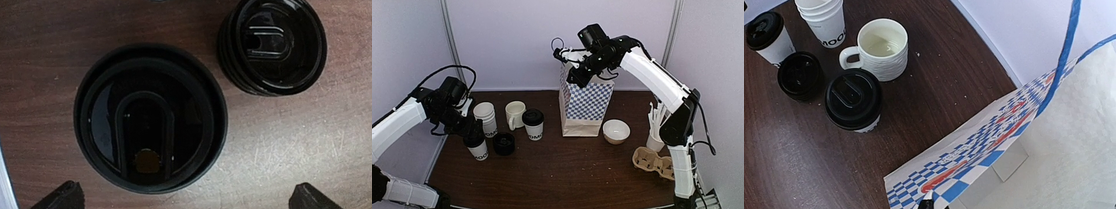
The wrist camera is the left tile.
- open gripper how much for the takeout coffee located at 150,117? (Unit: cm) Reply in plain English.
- That'd be about 8.5 cm.
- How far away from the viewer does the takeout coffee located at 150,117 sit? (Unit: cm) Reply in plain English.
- The takeout coffee located at 150,117 sits about 13.1 cm away.
